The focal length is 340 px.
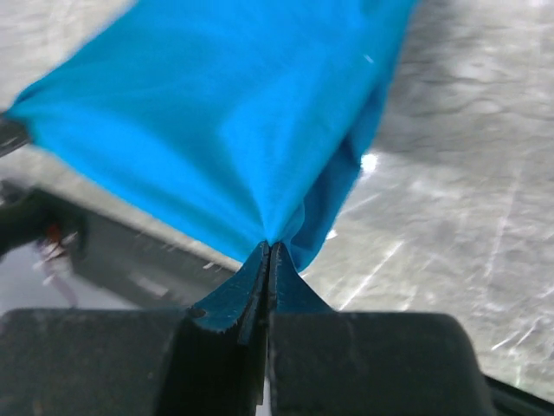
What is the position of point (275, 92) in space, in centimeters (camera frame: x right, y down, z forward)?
(-0.5, -7.2, 21.5)

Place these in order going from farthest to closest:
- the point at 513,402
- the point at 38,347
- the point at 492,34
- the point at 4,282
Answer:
the point at 4,282 > the point at 513,402 > the point at 492,34 > the point at 38,347

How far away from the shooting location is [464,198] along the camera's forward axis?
0.737 feet

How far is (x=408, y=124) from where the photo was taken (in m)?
0.227

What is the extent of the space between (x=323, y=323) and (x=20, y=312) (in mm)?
30

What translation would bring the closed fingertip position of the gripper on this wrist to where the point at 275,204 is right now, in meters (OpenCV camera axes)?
(0.001, -0.019, 0.017)

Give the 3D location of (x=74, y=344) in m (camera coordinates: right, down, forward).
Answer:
(-0.020, 0.013, 0.032)

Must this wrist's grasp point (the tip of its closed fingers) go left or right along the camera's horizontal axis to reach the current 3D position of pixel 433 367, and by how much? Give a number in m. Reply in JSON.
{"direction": "right", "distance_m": 0.019}

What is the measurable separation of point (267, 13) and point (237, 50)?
0.102ft

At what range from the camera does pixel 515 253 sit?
0.722 ft

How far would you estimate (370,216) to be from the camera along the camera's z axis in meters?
0.260

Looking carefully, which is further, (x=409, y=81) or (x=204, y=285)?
(x=204, y=285)

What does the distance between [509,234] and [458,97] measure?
9.4cm

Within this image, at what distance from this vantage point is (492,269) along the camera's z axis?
0.230m

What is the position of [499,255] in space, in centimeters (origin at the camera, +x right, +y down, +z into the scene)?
(14.4, 3.3, 22.6)

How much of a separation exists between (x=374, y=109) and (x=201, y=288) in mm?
267

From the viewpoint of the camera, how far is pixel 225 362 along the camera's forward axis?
52mm

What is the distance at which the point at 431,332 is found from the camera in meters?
0.032

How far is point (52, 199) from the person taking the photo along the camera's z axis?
1.578 ft

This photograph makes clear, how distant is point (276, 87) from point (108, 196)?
29.8cm

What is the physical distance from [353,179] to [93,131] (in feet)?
0.561

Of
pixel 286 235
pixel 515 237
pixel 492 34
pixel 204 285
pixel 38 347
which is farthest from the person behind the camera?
pixel 204 285

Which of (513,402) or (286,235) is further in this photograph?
(513,402)

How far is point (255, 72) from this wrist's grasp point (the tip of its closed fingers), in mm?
131

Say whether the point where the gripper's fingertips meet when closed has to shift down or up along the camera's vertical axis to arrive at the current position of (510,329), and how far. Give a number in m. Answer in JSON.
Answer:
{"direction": "down", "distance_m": 0.068}

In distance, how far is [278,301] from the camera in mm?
82

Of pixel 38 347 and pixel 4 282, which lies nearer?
pixel 38 347
